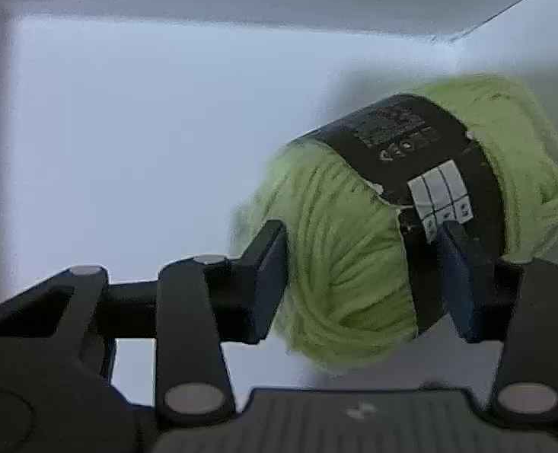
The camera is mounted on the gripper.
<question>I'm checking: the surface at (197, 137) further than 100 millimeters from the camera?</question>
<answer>yes</answer>
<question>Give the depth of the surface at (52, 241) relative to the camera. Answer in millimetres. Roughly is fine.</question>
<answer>191 millimeters</answer>
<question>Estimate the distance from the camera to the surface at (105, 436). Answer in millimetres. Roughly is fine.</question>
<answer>61 millimeters</answer>
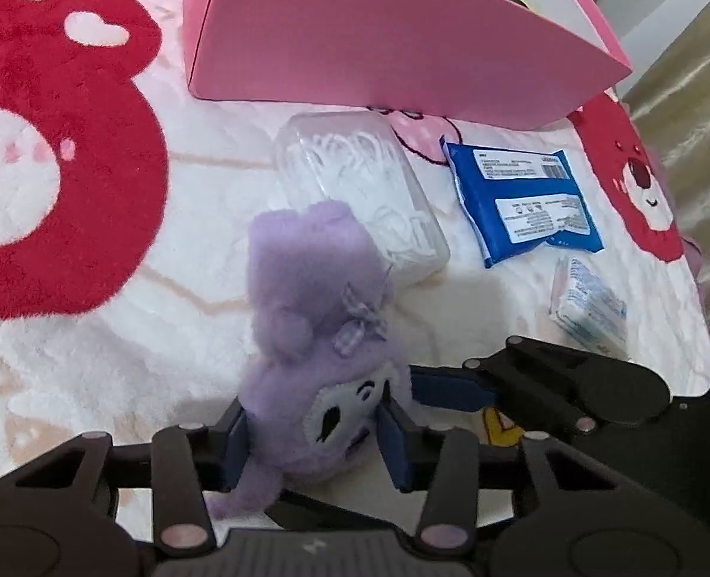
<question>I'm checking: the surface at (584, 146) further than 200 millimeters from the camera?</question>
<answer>yes</answer>
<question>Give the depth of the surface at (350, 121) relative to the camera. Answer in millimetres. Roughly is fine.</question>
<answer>210 millimeters</answer>
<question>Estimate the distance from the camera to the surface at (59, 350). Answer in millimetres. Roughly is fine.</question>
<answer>136 millimeters</answer>
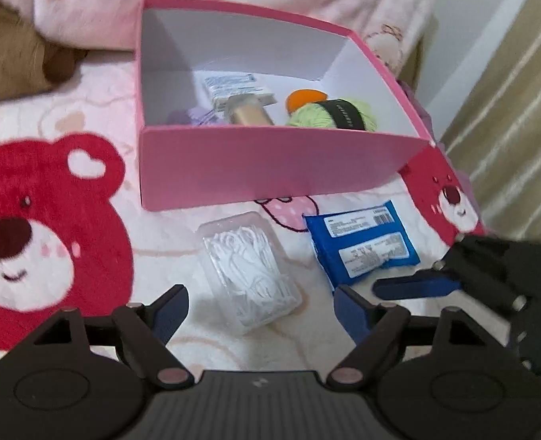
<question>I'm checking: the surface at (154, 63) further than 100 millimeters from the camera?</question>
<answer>yes</answer>
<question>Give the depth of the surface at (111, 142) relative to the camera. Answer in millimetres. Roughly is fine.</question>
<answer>259 millimeters</answer>
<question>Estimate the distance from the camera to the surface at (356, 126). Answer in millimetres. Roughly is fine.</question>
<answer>294 millimeters</answer>
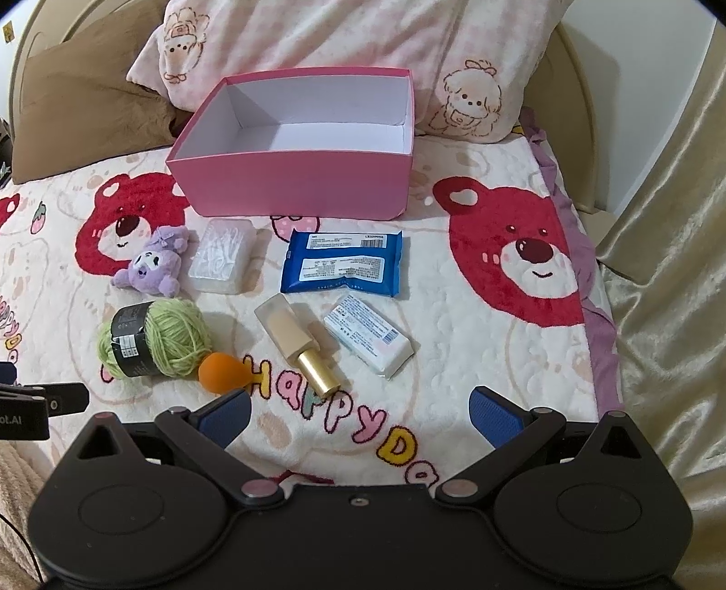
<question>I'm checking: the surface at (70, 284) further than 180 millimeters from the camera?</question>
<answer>yes</answer>
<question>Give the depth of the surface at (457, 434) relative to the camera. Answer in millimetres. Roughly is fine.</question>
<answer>288 millimeters</answer>
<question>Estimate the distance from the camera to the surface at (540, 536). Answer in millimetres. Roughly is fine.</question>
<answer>39 millimeters</answer>
